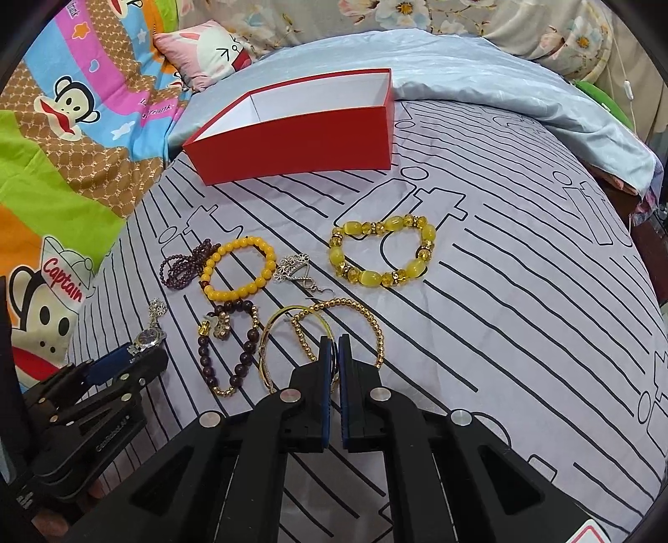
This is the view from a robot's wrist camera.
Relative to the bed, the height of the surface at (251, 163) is 2 centimetres.
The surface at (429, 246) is 0 centimetres above the bed.
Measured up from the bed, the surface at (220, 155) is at 4 centimetres.
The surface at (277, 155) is 2 centimetres above the bed.
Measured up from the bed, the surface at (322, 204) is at 0 centimetres.
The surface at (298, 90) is 4 centimetres above the bed.
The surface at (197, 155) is 5 centimetres above the bed.
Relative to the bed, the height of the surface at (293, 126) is 5 centimetres.
